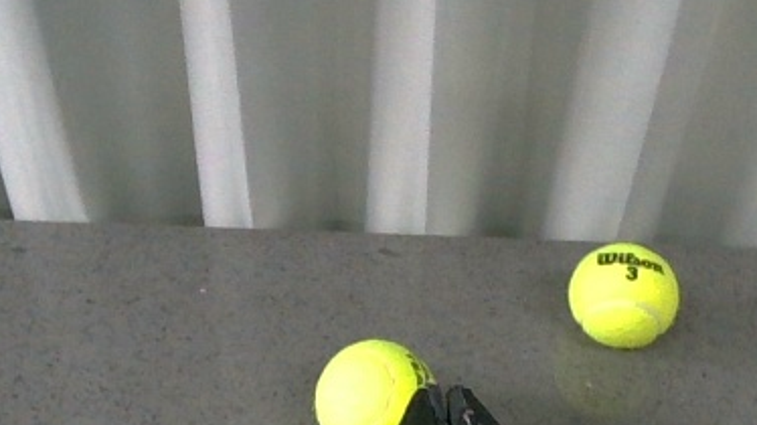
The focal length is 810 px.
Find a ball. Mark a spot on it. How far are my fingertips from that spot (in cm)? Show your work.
Where the fingertips would meet: at (424, 418), depth ≈ 10.2 cm
Ball: at (622, 286), depth ≈ 51.0 cm
Forward = object depth − fingertip depth = 51.0 − 10.2 = 40.8 cm
Right of the fingertips ≈ 16.1 cm
Down from the fingertips ≈ 0.2 cm
Total distance = √(forward² + right² + down²) = √(40.8² + 16.1² + 0.2²) = 43.9 cm
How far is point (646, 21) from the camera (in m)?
0.537
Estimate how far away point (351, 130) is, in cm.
61.5
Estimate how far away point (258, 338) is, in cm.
53.9
